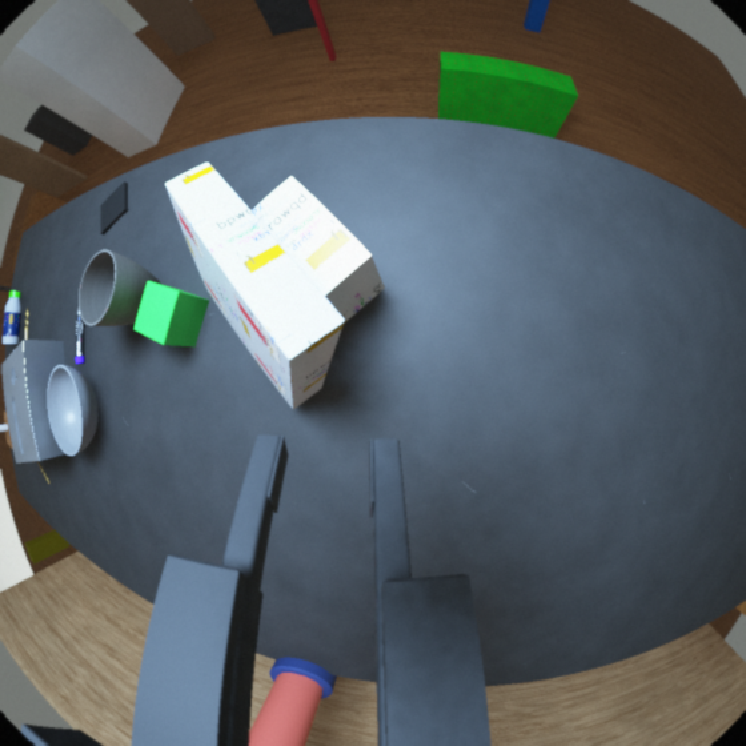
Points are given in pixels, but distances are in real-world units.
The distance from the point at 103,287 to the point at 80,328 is 5.1 inches.
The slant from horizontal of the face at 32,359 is 90°.
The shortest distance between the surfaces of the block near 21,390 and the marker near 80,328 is 2.5 inches.
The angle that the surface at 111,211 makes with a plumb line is 89°.
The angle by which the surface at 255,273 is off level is 28°.
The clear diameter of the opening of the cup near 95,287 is 2.8 inches.
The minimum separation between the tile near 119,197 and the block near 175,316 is 7.2 inches.
